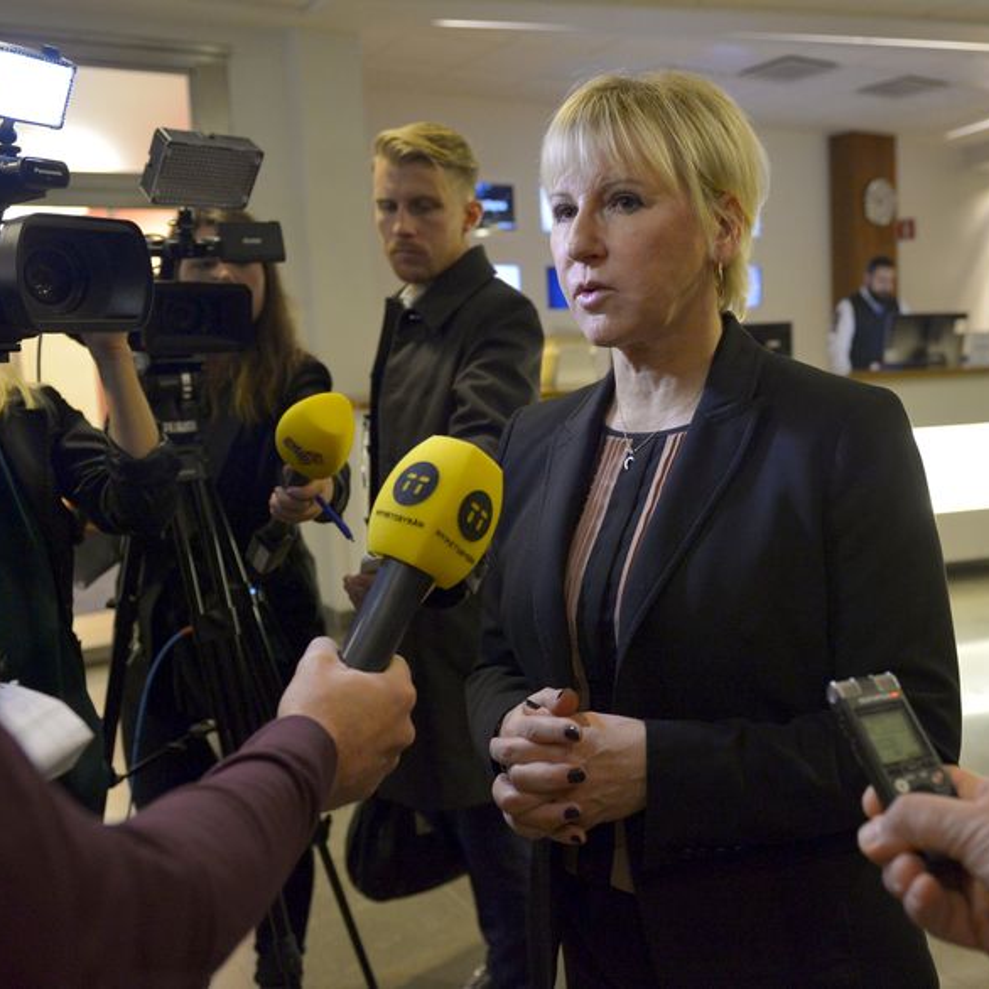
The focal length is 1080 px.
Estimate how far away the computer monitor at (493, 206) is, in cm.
736.3
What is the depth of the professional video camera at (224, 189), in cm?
165.8
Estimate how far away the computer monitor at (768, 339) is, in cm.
534.4
